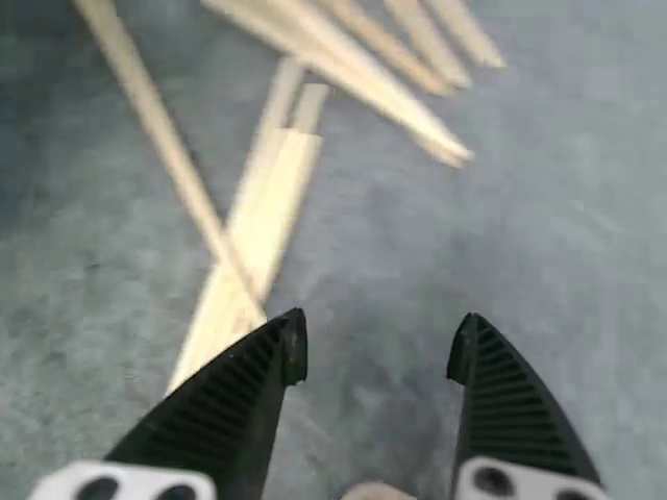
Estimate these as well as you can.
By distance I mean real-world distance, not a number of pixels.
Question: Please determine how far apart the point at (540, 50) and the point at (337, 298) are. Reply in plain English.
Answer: Best guess: 16.2 cm.

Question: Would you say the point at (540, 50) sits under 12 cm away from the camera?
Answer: no

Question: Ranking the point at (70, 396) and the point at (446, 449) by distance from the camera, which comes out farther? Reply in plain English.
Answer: The point at (446, 449), by depth.

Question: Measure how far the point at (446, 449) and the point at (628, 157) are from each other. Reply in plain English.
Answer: It comes to 18.8 cm.

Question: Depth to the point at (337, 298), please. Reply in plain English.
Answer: Approximately 21.6 cm.

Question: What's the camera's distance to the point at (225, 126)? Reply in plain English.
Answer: Maybe 19.4 cm.

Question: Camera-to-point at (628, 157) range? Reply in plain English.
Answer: It's 26.2 cm away.

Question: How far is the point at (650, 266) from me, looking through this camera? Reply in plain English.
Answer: The point at (650, 266) sits about 27.5 cm away.

